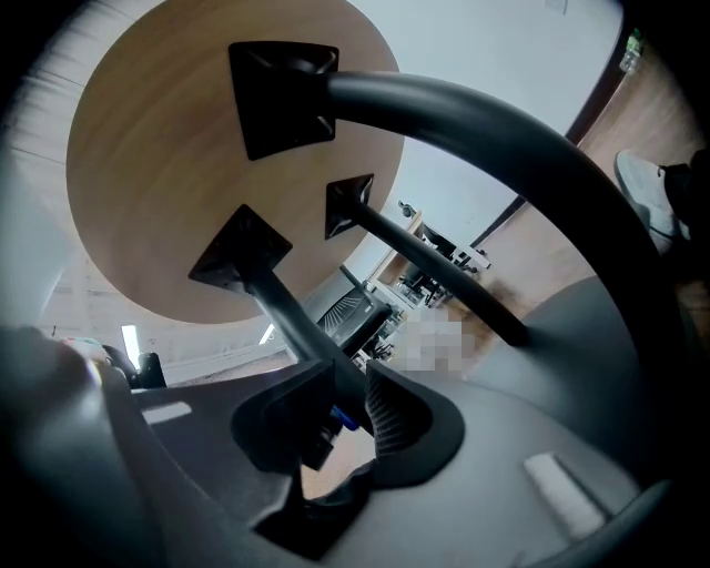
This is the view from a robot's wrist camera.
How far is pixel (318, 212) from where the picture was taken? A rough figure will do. Somewhere near 486 mm.
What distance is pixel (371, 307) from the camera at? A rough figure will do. I'd estimate 973 mm.
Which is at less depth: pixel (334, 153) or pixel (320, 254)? Pixel (334, 153) is nearer the lens.
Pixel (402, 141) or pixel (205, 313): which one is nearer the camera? The closer one is pixel (205, 313).
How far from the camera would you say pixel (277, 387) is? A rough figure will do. That's 62 mm.
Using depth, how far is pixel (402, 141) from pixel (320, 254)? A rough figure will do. 530 mm
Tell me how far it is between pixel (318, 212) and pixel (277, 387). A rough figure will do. Best guess: 495 mm.
